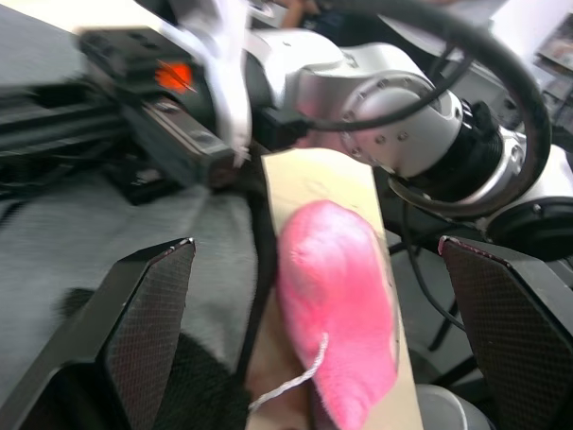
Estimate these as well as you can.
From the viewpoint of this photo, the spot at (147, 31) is 14.6 cm away.
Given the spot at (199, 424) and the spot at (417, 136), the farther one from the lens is the spot at (417, 136).
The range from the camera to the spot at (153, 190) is 16.2 cm.
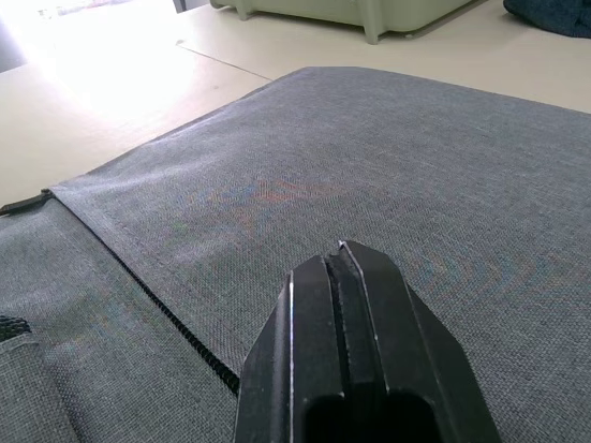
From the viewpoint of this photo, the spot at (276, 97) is 24.5 cm away.
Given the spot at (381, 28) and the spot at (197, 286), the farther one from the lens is the spot at (381, 28).
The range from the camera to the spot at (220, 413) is 9.1 cm.
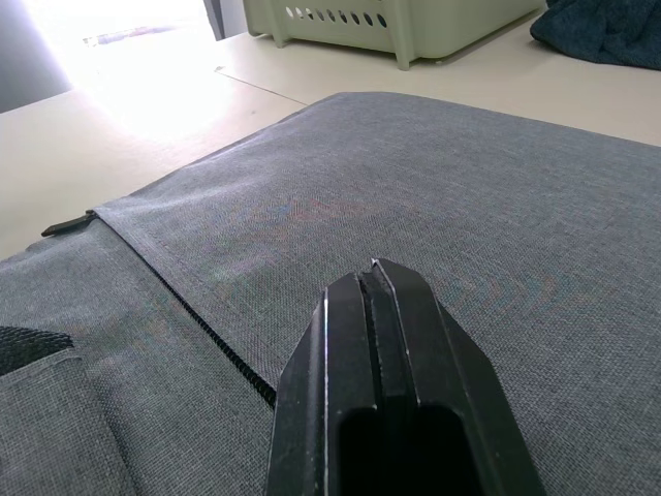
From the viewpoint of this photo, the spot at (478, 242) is 12.9 cm away.
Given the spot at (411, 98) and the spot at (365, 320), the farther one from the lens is the spot at (411, 98).
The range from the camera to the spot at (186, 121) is 37.3 cm.
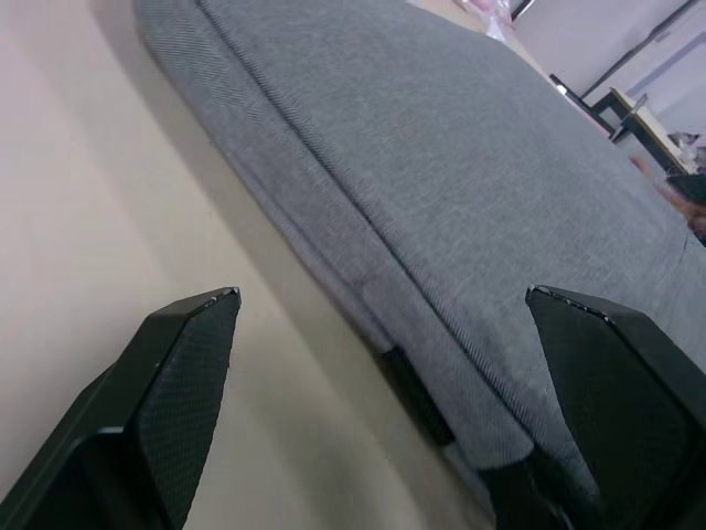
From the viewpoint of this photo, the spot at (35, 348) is 9.4 cm away.
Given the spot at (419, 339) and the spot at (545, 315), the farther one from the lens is the spot at (419, 339).
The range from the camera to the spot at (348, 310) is 14.5 cm.
